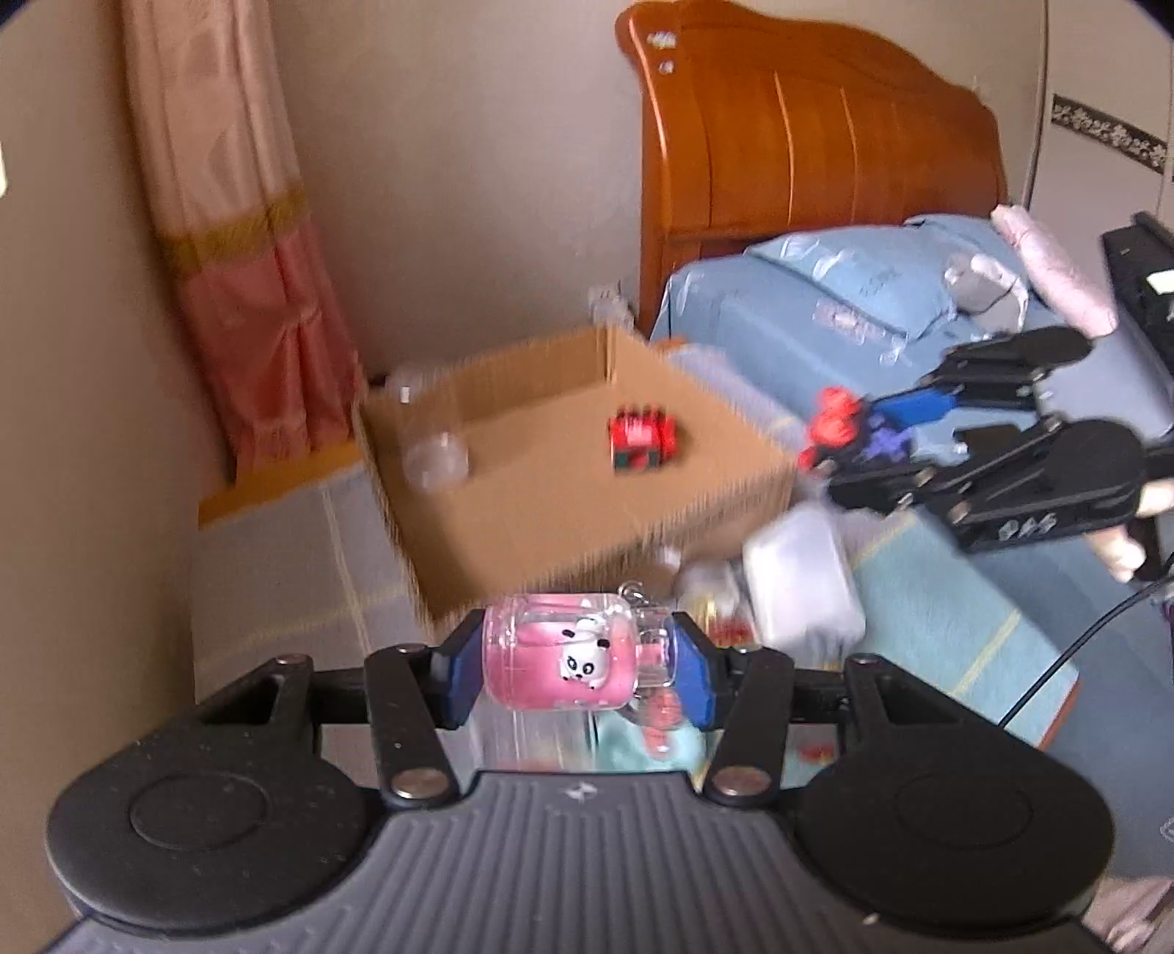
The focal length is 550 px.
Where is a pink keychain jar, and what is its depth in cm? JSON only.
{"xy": [566, 661], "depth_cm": 12.2}
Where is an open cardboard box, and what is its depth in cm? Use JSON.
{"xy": [588, 507], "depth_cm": 39.4}
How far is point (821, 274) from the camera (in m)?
0.97
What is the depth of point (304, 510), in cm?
41.7
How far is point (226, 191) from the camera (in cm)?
49.3
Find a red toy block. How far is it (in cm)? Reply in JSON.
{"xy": [643, 441], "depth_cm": 40.0}
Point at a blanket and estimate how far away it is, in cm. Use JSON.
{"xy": [954, 632], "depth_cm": 31.5}
